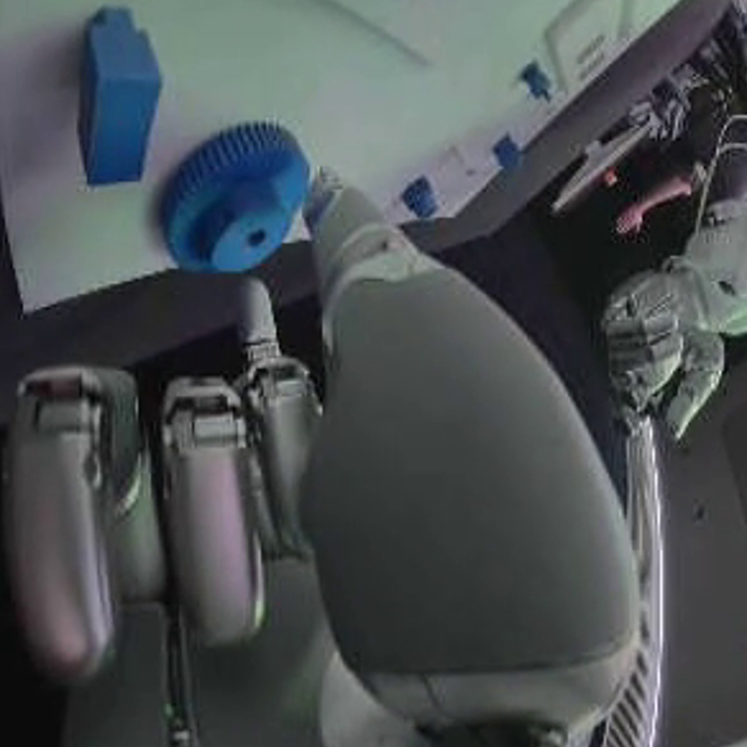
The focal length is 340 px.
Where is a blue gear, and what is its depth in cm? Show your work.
Location: (234, 195)
Endpoints: (173, 260), (295, 139)
Size in pixels = sqrt((295 - 173)^2 + (260 - 139)^2) = 172 px
Physical size ≈ 5.7 cm
Depth = focal length * physical size / size in pixels = 340 * 5.7 / 172 = 11.3 cm
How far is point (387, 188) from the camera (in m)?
0.219
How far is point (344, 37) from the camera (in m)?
0.094
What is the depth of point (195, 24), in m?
0.065
